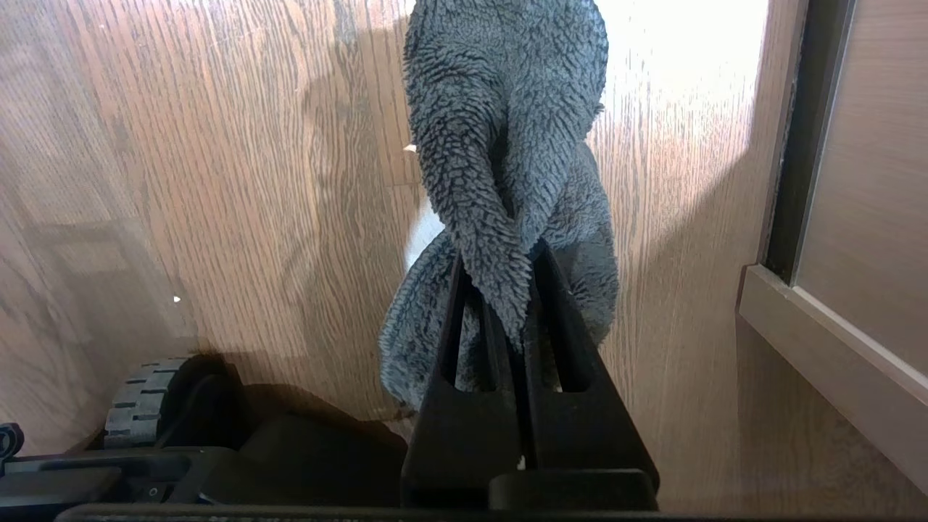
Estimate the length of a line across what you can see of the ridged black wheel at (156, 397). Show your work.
Physical size ≈ 6.0 cm
Edge pixels: (134, 374), (176, 418)
Size in pixels = √((176 − 134)² + (418 − 374)²) = 61 px
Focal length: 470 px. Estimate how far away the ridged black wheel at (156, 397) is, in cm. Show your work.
Depth = focal length × physical size / size in pixels = 470 × 6.0 / 61 = 46.2 cm
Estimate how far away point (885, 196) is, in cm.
32.2
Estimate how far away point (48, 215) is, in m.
0.47
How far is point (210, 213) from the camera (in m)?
0.47
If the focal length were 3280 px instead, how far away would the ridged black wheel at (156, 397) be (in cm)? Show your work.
Depth = focal length × physical size / size in pixels = 3280 × 6.0 / 61 = 322.6 cm
